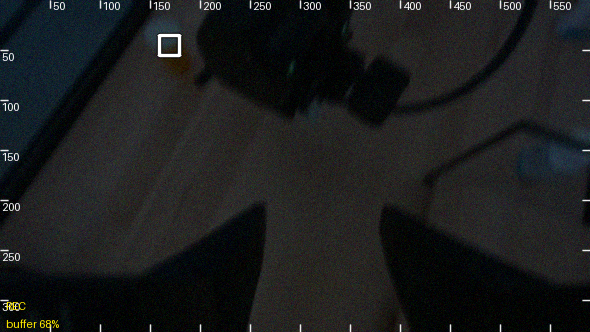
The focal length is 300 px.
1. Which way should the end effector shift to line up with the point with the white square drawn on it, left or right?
left
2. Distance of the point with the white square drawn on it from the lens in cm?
approx. 38.9 cm
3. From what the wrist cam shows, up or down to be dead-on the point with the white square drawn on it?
up
